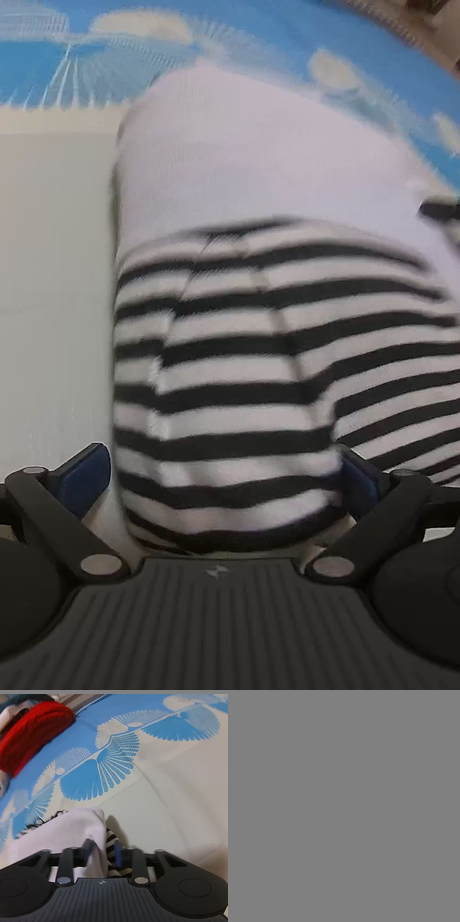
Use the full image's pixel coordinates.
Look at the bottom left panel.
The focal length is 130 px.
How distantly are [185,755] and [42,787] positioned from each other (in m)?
0.46

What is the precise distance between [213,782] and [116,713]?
1.527ft

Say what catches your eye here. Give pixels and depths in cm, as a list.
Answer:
- blue-patterned bedsheet (86, 738): 44.4 cm

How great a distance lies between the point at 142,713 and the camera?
37.5 centimetres

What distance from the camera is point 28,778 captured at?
1.793ft

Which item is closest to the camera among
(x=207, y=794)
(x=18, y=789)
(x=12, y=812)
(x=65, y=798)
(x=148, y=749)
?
(x=207, y=794)

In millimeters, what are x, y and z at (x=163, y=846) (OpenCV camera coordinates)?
(77, 58, 183)

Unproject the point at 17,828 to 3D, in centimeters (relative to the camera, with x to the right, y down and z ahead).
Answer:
(-36.6, 7.6, 39.6)

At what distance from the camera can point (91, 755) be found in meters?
0.37

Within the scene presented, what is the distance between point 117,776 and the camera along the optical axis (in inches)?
11.22

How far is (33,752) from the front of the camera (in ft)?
2.12

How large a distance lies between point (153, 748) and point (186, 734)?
104mm

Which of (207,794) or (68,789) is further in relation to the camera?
(68,789)

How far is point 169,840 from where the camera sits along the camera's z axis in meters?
0.18

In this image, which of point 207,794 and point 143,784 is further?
point 143,784

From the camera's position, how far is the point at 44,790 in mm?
412

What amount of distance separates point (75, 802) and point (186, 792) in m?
0.25

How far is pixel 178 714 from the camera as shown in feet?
0.98
